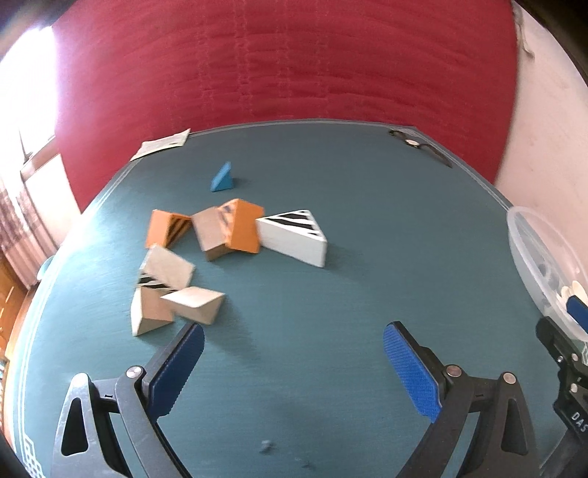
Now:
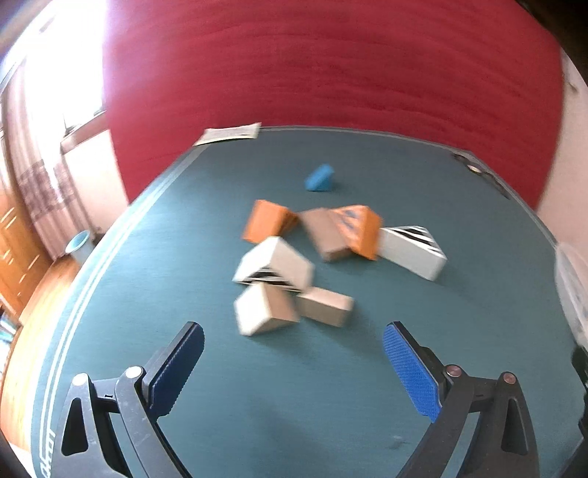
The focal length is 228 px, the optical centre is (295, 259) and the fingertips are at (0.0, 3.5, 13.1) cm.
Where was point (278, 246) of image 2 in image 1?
[154, 252]
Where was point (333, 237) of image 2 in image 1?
[214, 235]
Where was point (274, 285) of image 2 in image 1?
[155, 288]
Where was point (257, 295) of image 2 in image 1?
[138, 299]
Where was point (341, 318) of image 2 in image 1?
[208, 315]
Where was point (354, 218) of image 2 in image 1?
[229, 213]
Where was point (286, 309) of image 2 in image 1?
[165, 310]
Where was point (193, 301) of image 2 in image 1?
[103, 310]
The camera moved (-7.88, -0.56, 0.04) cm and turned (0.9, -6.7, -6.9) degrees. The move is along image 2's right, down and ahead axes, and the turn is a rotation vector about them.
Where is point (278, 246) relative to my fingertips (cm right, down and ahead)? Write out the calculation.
In image 1: (154, 252)
Lens distortion: too large to triangulate
Estimated depth ≈ 16.9 cm
Right of the camera = (x − centre x) × depth ÷ focal length = (278 − 295) × 16.9 ÷ 228 = -1.3 cm
Down from the camera = (y − centre y) × depth ÷ focal length = (246 − 259) × 16.9 ÷ 228 = -1.0 cm
From the fingertips = (right, down, depth) − fingertips = (-1.3, -1.0, 16.9) − (0.0, 3.5, 13.1) = (-1.3, -4.5, 3.8) cm
Would the fingertips close on that exact spot? no
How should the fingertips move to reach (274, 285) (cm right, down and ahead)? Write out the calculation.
In image 1: (155, 288)
Lens distortion: too large to triangulate
Estimated depth ≈ 16.7 cm
Right of the camera = (x − centre x) × depth ÷ focal length = (274 − 295) × 16.7 ÷ 228 = -1.5 cm
Down from the camera = (y − centre y) × depth ÷ focal length = (285 − 259) × 16.7 ÷ 228 = 1.9 cm
From the fingertips = (right, down, depth) − fingertips = (-1.5, 1.9, 16.7) − (0.0, 3.5, 13.1) = (-1.5, -1.6, 3.6) cm
Would the fingertips close on that exact spot? no
